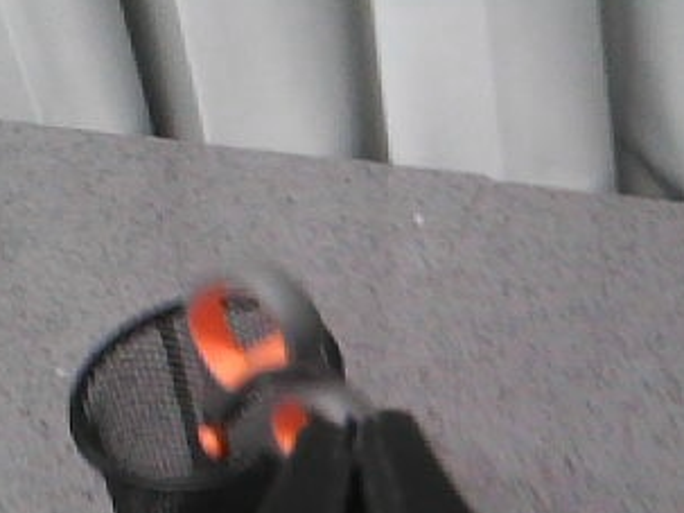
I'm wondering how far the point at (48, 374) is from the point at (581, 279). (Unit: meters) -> 0.256 meters
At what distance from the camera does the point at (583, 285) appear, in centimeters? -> 53.0 centimeters
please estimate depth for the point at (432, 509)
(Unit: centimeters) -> 9.1 centimeters
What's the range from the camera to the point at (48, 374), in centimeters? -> 51.8 centimeters
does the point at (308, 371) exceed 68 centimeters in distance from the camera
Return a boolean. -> false
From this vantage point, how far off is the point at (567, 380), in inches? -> 19.0 inches
